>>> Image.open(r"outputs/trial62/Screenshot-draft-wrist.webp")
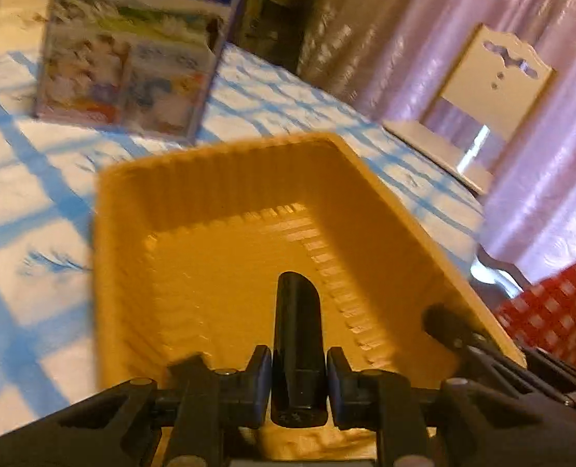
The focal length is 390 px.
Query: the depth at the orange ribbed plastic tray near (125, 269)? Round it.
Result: Roughly 24 cm from the viewpoint.
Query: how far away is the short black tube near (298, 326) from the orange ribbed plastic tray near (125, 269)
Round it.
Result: They're about 14 cm apart.
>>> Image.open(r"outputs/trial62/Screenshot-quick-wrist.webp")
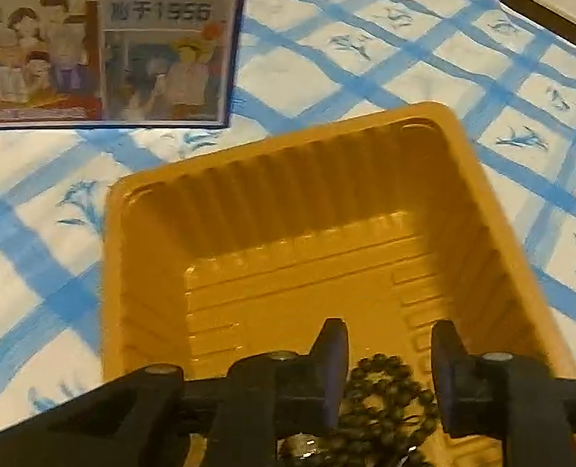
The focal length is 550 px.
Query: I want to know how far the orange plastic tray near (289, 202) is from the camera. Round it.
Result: Maybe 34 cm.
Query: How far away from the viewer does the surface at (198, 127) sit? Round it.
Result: I'd say 45 cm.
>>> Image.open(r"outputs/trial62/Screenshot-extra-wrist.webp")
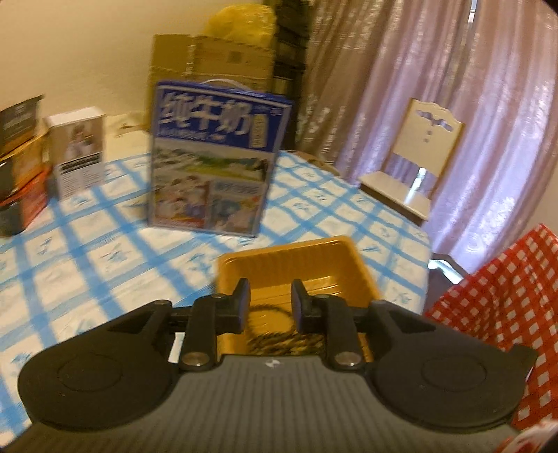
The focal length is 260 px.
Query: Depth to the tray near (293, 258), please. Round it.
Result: 40 cm or so.
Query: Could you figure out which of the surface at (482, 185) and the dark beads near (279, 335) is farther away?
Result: The farther one is the surface at (482, 185).
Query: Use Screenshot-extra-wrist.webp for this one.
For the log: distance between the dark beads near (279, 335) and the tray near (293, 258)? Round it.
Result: Estimated: 12 cm.
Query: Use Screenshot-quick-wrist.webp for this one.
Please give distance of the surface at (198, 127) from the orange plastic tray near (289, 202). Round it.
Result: roughly 15 cm
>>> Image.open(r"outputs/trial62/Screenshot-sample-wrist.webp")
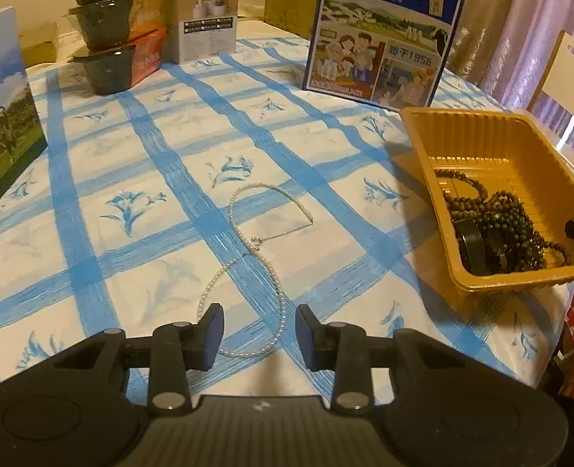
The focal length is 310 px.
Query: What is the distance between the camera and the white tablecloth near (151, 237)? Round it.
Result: Depth: 25 cm.
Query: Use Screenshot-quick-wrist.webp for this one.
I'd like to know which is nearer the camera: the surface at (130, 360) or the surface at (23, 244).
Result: The surface at (130, 360) is closest.
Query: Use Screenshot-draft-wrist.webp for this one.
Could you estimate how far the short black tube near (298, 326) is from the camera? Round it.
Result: The camera is 15 cm from the short black tube near (298, 326).
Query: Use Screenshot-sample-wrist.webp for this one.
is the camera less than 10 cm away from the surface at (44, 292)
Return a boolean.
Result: False
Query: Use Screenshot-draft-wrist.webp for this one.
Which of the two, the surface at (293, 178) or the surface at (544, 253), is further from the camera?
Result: The surface at (544, 253) is further.
